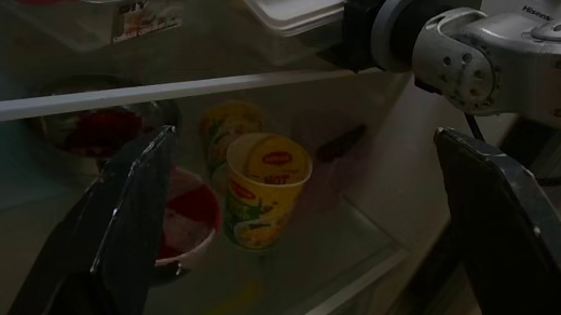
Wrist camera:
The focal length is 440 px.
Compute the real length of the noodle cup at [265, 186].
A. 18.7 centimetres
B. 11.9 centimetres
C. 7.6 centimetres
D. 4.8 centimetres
B. 11.9 centimetres
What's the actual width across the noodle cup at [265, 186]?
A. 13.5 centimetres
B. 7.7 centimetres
B. 7.7 centimetres
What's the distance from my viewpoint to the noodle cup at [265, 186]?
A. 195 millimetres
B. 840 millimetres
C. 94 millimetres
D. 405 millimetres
D. 405 millimetres
